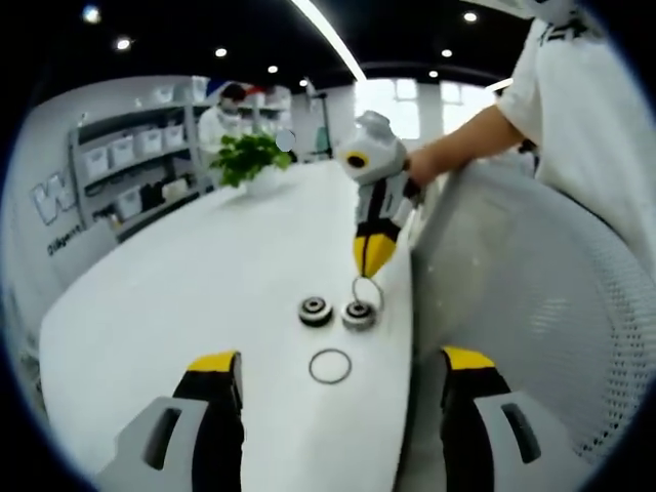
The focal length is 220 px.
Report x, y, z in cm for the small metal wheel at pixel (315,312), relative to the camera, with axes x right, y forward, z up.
-2.3, 25.5, -7.3
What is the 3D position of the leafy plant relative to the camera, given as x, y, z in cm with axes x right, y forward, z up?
-34.7, 75.8, 38.8
